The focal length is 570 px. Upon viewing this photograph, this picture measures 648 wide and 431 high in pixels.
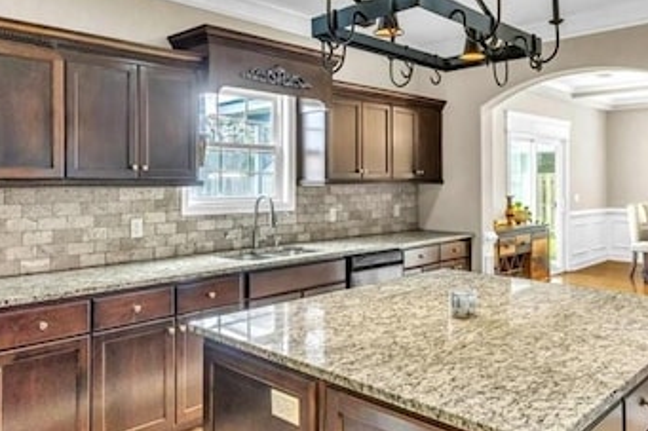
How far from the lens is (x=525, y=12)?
4418 mm

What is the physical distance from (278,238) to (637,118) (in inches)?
301

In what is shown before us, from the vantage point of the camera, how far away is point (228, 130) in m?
4.21

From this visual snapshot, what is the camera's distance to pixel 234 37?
3561mm

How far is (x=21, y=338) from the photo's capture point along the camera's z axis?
8.61 ft

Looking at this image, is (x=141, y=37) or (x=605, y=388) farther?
(x=141, y=37)

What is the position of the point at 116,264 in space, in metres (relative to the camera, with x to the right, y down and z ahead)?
(-1.23, 0.28, 3.48)

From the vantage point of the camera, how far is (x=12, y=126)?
2.84 metres

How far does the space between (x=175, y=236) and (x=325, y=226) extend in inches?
57.7

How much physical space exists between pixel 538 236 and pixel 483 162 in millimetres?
1992

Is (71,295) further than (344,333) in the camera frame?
Yes

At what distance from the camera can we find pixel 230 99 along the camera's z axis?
420 cm

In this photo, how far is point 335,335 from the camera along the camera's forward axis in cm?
191

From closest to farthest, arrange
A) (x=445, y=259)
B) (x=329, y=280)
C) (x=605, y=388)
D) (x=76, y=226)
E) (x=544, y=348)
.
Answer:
(x=605, y=388) → (x=544, y=348) → (x=76, y=226) → (x=329, y=280) → (x=445, y=259)

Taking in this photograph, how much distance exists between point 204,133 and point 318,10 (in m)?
1.44

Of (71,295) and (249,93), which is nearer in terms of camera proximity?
(71,295)

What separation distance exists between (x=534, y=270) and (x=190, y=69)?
497 centimetres

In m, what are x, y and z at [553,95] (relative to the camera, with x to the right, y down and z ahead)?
(3.33, -1.74, 7.95)

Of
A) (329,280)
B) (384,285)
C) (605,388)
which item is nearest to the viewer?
(605,388)

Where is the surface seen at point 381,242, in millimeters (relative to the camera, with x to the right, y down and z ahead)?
(486, 211, 4785)

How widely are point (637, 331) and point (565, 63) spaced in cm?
321

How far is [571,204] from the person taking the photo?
333 inches

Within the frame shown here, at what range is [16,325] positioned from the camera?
2.60 meters
